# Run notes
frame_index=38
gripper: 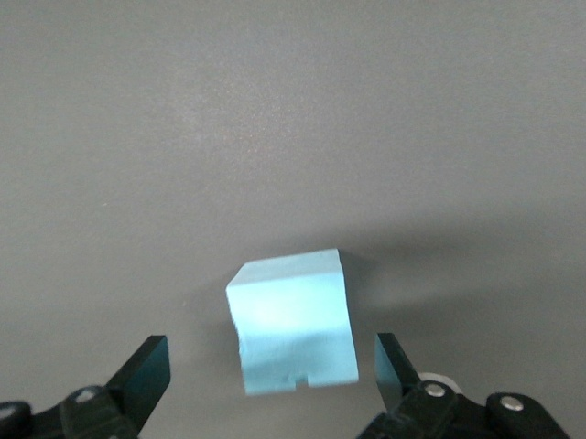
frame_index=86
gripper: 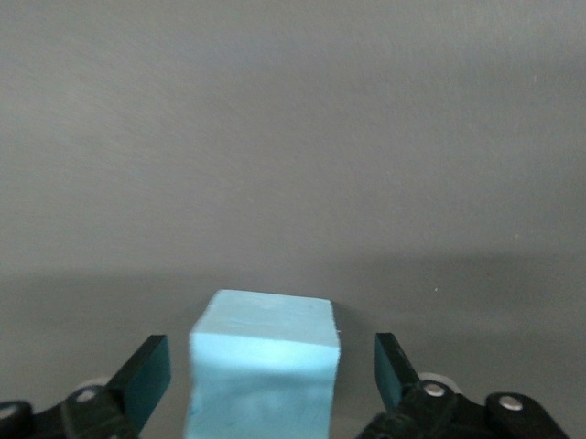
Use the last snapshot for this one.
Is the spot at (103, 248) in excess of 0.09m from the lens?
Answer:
Yes
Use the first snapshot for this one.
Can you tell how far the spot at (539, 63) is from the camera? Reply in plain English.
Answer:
From where the picture was taken, the spot at (539, 63) is about 0.214m away.
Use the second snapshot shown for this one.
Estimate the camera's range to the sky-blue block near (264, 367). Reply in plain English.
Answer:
As far as I can tell, the sky-blue block near (264, 367) is 0.146m from the camera.
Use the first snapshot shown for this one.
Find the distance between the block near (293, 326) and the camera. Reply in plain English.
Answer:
The distance from the camera to the block near (293, 326) is 0.171m.
